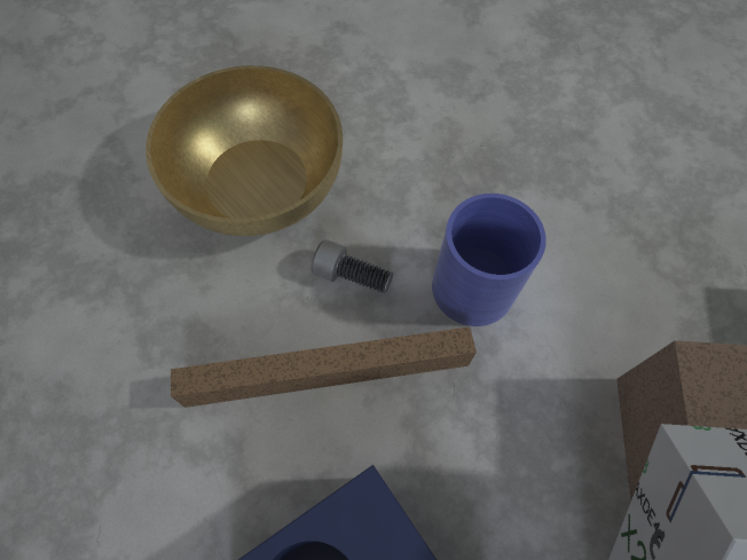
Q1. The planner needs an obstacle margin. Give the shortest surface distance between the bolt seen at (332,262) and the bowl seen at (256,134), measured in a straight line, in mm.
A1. 14mm

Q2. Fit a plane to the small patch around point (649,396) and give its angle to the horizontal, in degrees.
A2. 90°

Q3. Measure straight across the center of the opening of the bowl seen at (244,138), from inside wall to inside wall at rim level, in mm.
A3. 90mm

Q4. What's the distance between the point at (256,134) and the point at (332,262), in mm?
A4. 96mm

